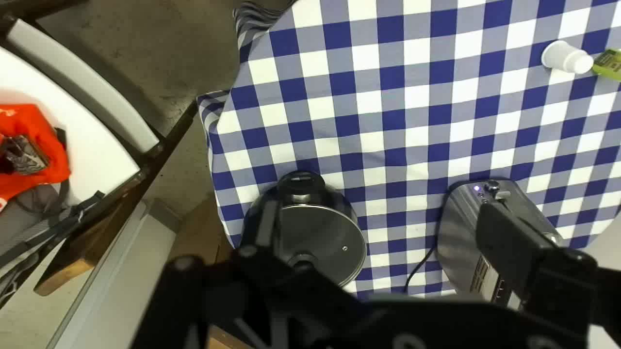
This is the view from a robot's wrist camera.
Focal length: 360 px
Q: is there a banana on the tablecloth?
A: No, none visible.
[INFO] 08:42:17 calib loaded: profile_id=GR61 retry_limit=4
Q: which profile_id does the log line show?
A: GR61
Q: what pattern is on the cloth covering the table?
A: It has a blue and white checkered pattern.
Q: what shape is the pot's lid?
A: Round
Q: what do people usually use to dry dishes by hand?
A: A dish towel
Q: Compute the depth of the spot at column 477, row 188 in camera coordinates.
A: 0.723 m
